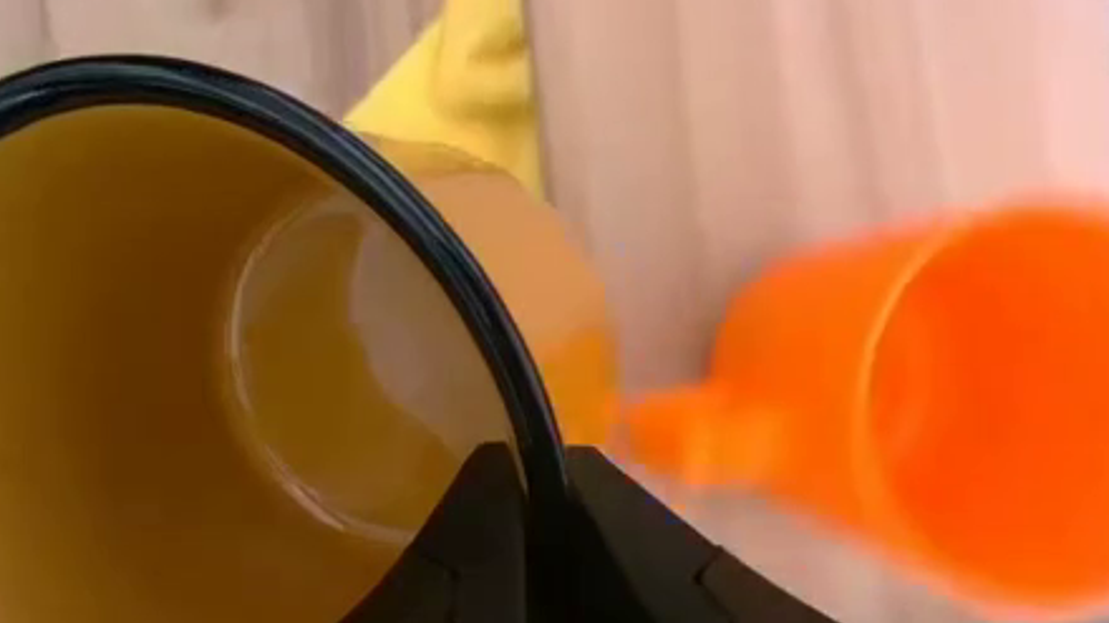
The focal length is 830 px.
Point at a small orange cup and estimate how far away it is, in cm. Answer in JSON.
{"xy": [974, 392], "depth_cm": 23.1}
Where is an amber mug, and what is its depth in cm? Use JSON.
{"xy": [200, 329], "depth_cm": 15.9}
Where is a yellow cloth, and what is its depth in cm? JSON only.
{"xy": [452, 97], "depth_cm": 36.0}
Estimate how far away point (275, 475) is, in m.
0.165
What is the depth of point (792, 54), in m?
0.256
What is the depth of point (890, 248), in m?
0.182
